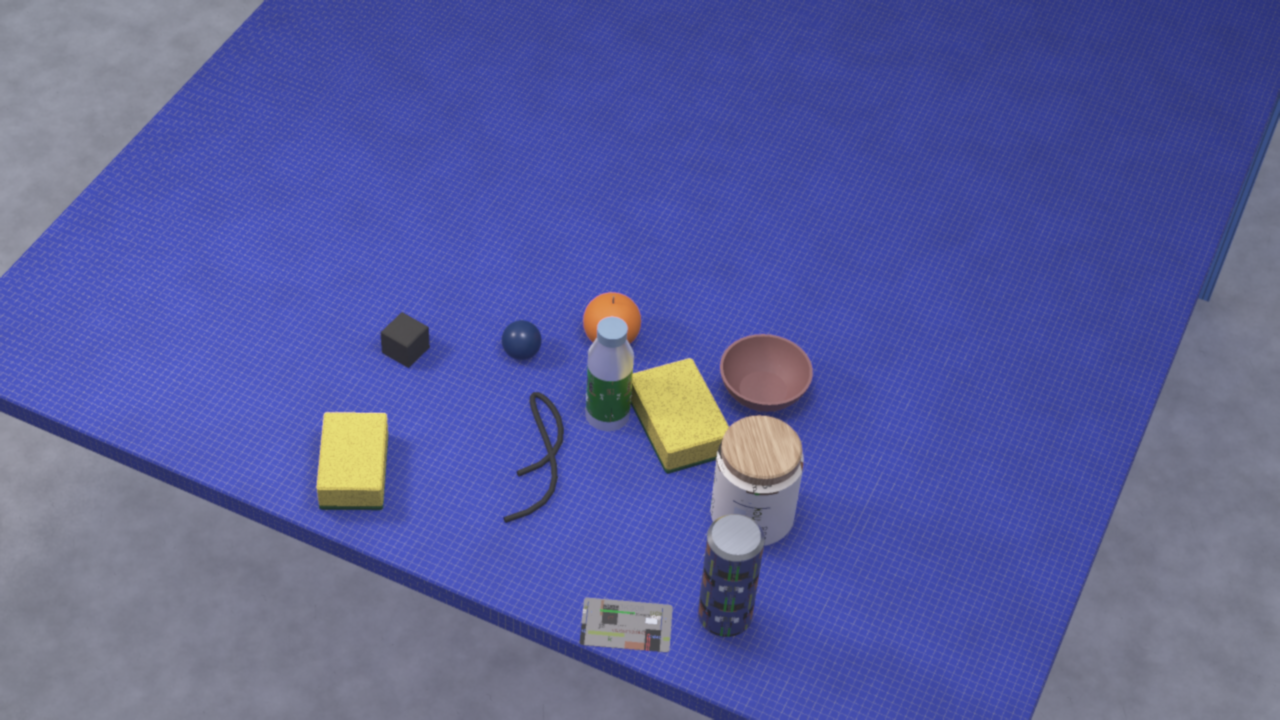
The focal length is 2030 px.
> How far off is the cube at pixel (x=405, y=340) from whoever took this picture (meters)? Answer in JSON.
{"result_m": 2.12}
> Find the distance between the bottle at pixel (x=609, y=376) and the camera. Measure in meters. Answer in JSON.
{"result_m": 2.04}
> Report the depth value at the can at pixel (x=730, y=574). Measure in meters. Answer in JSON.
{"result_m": 1.86}
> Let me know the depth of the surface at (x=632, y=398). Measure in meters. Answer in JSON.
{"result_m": 2.12}
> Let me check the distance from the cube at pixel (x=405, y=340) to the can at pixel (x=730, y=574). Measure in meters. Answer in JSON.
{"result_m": 0.47}
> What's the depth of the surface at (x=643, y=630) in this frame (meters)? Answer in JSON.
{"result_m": 1.95}
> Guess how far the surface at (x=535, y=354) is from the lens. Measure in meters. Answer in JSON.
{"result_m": 2.15}
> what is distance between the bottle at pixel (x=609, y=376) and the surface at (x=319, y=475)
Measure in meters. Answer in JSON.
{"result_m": 0.30}
